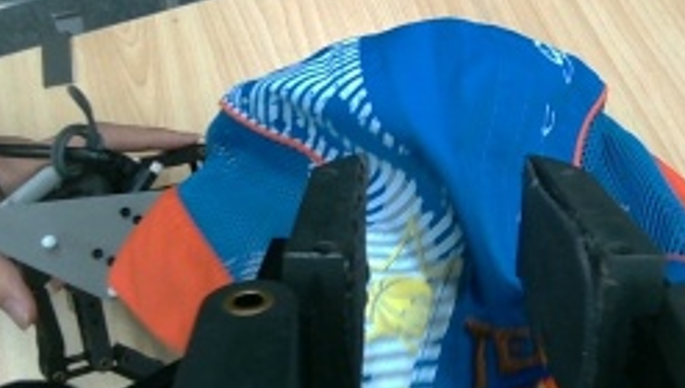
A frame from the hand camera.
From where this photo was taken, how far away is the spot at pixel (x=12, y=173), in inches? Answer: 12.1 in
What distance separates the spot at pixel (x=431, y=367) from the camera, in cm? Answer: 12.0 cm
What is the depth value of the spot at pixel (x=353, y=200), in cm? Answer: 8.8 cm
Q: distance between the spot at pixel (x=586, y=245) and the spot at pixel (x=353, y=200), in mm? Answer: 33 mm
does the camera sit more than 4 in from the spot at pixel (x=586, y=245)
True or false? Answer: False
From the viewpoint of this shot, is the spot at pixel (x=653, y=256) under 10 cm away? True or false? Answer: True
